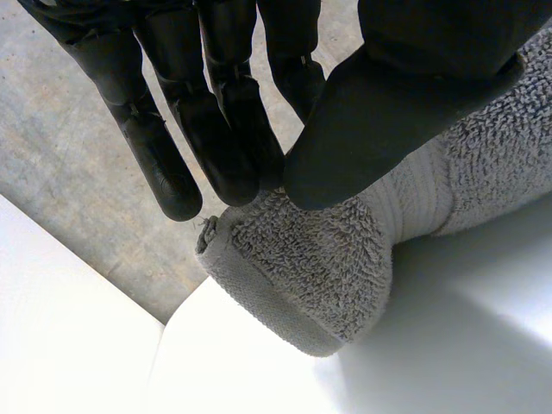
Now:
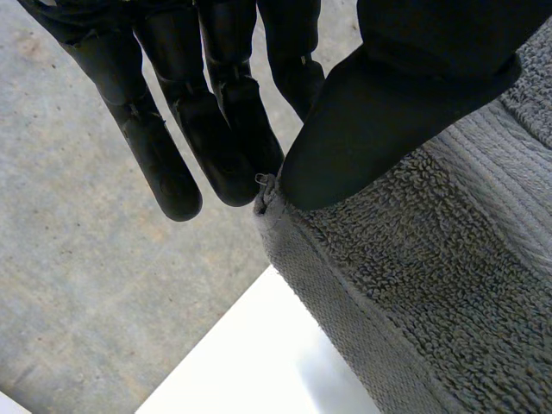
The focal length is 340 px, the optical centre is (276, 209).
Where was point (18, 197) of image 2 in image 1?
[106, 145]
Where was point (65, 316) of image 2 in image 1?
[139, 231]
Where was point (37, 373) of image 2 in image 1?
[122, 267]
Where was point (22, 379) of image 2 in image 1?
[113, 270]
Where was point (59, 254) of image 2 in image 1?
[134, 187]
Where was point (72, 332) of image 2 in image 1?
[144, 242]
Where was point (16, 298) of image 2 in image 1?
[107, 217]
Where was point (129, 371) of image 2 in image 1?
[183, 271]
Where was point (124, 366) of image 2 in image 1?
[179, 268]
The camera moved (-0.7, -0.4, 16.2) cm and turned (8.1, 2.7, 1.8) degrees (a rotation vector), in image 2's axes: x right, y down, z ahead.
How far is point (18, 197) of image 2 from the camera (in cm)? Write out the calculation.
Same point in image 1: (106, 145)
Lens distortion: small
With the camera's turn undone = (106, 145) rotated by (-8.1, -2.7, -1.8) degrees = (87, 198)
Parallax in x = 87 - 18 = 69 px
Pixels from centre = 87 - 276 = -189 px
Depth = (focal length × move right - pixels from centre × move ahead) / parallax = (340 × (-0.7) - (-189) × 16.2) / 69 = (-238 - (-3061.8)) / 69 = 2823.8 / 69 = 40.9 cm
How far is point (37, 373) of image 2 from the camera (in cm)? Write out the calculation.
Same point in image 1: (122, 267)
Lens distortion: small
With the camera's turn undone = (122, 267) rotated by (-8.1, -2.7, -1.8) degrees = (99, 326)
Parallax in x = 99 - 37 = 62 px
Pixels from centre = 99 - 276 = -177 px
Depth = (focal length × move right - pixels from centre × move ahead) / parallax = (340 × (-0.7) - (-177) × 16.2) / 62 = (-238 - (-2867.4)) / 62 = 2629.4 / 62 = 42.4 cm
